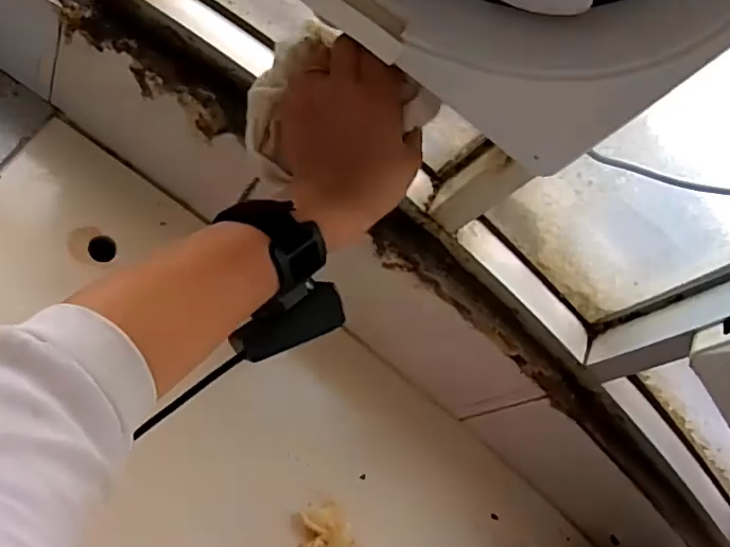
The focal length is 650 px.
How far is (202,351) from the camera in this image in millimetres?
329

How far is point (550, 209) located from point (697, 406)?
0.257 meters

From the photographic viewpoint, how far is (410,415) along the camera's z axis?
62.3cm

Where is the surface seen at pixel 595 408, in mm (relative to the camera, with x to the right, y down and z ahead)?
(215, 113, 556)

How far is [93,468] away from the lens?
230 millimetres

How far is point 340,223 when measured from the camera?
0.399 metres

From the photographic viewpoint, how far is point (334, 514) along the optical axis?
535mm

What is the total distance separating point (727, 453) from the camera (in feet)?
1.968

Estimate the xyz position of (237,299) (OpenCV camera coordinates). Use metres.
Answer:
(-0.068, 0.014, 0.343)

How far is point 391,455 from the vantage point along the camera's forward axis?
59.6cm

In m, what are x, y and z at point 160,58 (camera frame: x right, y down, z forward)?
(-0.146, -0.167, 0.458)

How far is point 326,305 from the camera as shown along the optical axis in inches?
15.93

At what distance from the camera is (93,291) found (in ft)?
0.940
